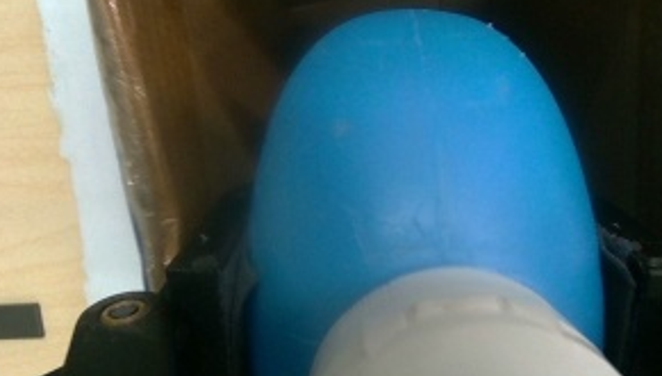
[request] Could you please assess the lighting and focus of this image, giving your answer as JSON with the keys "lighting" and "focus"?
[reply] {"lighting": "uneven, bright at the left and dark at the upper right", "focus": "somewhat soft"}
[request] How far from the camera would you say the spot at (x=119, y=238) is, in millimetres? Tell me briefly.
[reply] It's roughly 266 mm from the lens.
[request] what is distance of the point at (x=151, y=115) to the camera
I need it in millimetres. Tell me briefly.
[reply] Its depth is about 84 mm.
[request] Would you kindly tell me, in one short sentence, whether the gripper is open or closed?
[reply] The gripper is open, with its black jaws apart on either side of the blue object.
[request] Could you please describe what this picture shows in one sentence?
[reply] A close-up view shows a smooth, rounded blue object with a white cap-like part in front of it, flanked by black gripper parts, with a brown surface behind and a light wood-grain surface at the left.
